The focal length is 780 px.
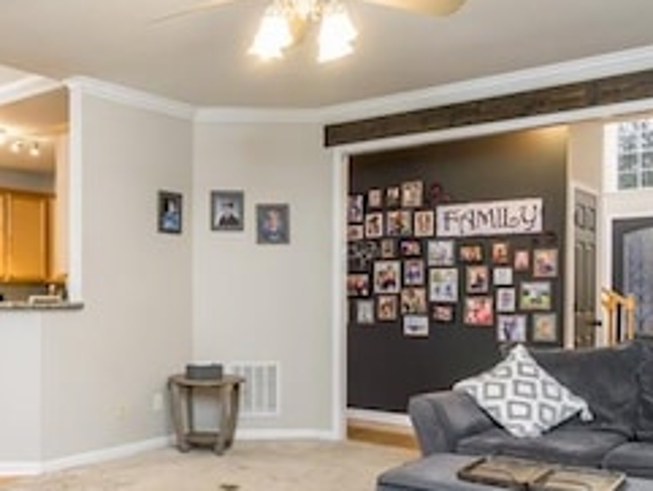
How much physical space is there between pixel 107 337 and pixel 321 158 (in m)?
2.23

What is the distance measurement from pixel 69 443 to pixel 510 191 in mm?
4060

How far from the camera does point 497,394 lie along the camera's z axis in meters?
4.00

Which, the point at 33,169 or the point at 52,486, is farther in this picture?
the point at 33,169

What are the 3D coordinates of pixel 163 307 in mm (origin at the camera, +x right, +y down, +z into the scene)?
(-1204, 458, 5569)

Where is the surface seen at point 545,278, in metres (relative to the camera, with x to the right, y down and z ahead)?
(1.60, 0.28, 6.58)

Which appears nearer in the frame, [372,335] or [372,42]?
[372,42]

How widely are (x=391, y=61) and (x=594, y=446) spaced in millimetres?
2500

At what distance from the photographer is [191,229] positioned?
19.3 feet

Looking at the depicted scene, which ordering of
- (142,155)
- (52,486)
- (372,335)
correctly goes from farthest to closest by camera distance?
(372,335) → (142,155) → (52,486)

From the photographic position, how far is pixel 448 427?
3.75m

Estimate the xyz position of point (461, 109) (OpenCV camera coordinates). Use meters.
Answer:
(0.83, -0.89, 5.68)

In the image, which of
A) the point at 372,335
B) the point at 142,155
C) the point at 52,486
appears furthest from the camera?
the point at 372,335

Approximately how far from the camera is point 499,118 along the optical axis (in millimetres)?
5542

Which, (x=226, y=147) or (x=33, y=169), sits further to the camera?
(x=33, y=169)

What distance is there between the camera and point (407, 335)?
23.2ft

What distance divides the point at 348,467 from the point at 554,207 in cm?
278

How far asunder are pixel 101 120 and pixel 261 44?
2586mm

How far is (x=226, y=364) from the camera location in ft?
19.4

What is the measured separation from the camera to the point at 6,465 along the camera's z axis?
4.46 metres

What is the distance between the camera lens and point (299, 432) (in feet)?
19.8

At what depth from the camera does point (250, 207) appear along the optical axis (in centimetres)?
609

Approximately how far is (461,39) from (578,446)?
2250mm
